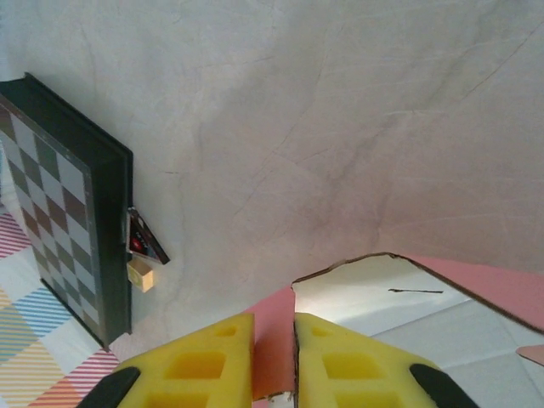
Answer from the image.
**Question:** To measure how far the small wooden block located at (x=140, y=272) is from the gripper, holding the tape's zero end at the small wooden block located at (x=140, y=272), which way would the tape run as seen from the camera, left or right?
**Answer:** Right.

**Question:** From the wrist camera's view, on which side of the gripper, left or right, could another object sit while sharing the small wooden block located at (x=140, y=272)'s side?
**Answer:** Left.

